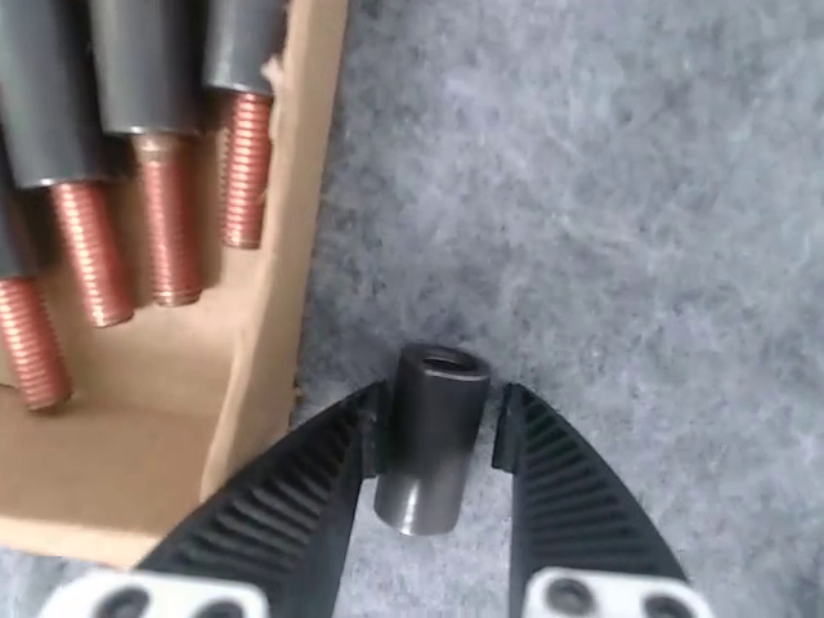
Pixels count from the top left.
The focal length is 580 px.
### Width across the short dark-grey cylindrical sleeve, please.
1.7cm

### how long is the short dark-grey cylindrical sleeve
around 3.9cm

